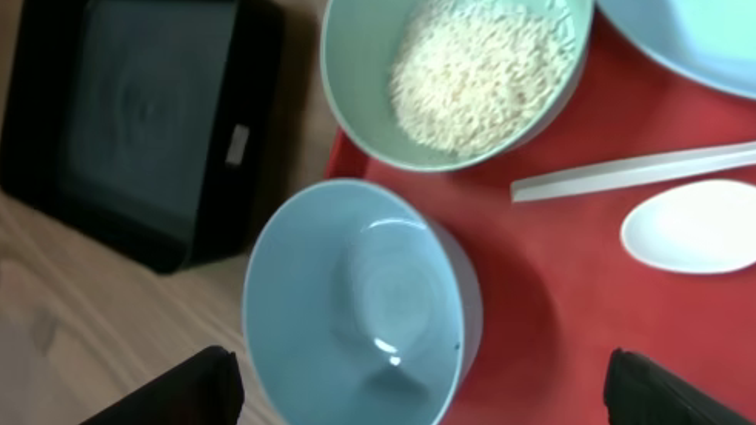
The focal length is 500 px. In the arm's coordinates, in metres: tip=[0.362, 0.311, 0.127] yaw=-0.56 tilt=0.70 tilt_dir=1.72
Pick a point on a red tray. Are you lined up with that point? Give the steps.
Red tray: at (582, 330)
Going straight down, the gripper lands at: (573, 296)
Offset right in the image ~ 0.003 m
Offset up in the image ~ -0.015 m
Image right, in the arm's axes = (cos(yaw), sin(yaw)) = (cos(-0.56), sin(-0.56)) = (0.847, -0.531)
Image up, in the arm's axes = (-sin(yaw), cos(yaw)) = (0.531, 0.847)
Move = offset right * image right + offset up * image up = 0.003 * (0.847, -0.531) + (-0.015) * (0.531, 0.847) = (-0.005, -0.014) m
Goal = tip + move = (0.362, 0.311) + (-0.005, -0.014) = (0.357, 0.297) m
Length of the move = sqrt((-0.005)**2 + (-0.014)**2) = 0.015 m
Lined up (within 0.02 m)? 0.015 < 0.02, so yes
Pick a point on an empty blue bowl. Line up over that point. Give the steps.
Empty blue bowl: at (354, 317)
Going straight down, the gripper lands at: (573, 296)
Offset right in the image ~ -0.113 m
Offset up in the image ~ -0.020 m
Image right, in the arm's axes = (cos(yaw), sin(yaw)) = (cos(-0.56), sin(-0.56)) = (0.847, -0.531)
Image up, in the arm's axes = (-sin(yaw), cos(yaw)) = (0.531, 0.847)
Move = offset right * image right + offset up * image up = -0.113 * (0.847, -0.531) + (-0.020) * (0.531, 0.847) = (-0.106, 0.043) m
Goal = tip + move = (0.362, 0.311) + (-0.106, 0.043) = (0.256, 0.354) m
Length of the move = sqrt((-0.106)**2 + 0.043**2) = 0.114 m
Lined up already (within 0.02 m)? 0.114 >= 0.02, so no
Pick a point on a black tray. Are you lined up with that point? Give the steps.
Black tray: at (137, 97)
Going straight down, the gripper lands at: (573, 296)
Offset right in the image ~ -0.327 m
Offset up in the image ~ 0.126 m
Image right, in the arm's axes = (cos(yaw), sin(yaw)) = (cos(-0.56), sin(-0.56)) = (0.847, -0.531)
Image up, in the arm's axes = (-sin(yaw), cos(yaw)) = (0.531, 0.847)
Move = offset right * image right + offset up * image up = -0.327 * (0.847, -0.531) + 0.126 * (0.531, 0.847) = (-0.210, 0.280) m
Goal = tip + move = (0.362, 0.311) + (-0.210, 0.280) = (0.152, 0.591) m
Length of the move = sqrt((-0.210)**2 + 0.280**2) = 0.350 m
Lined up (within 0.02 m)? 0.350 >= 0.02, so no
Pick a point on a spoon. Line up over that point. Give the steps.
Spoon: at (750, 222)
Going straight down, the gripper lands at: (573, 296)
Offset right in the image ~ 0.064 m
Offset up in the image ~ 0.030 m
Image right, in the arm's axes = (cos(yaw), sin(yaw)) = (cos(-0.56), sin(-0.56)) = (0.847, -0.531)
Image up, in the arm's axes = (-sin(yaw), cos(yaw)) = (0.531, 0.847)
Move = offset right * image right + offset up * image up = 0.064 * (0.847, -0.531) + 0.030 * (0.531, 0.847) = (0.070, -0.009) m
Goal = tip + move = (0.362, 0.311) + (0.070, -0.009) = (0.432, 0.302) m
Length of the move = sqrt(0.070**2 + (-0.009)**2) = 0.071 m
Lined up already (within 0.02 m)? 0.071 >= 0.02, so no
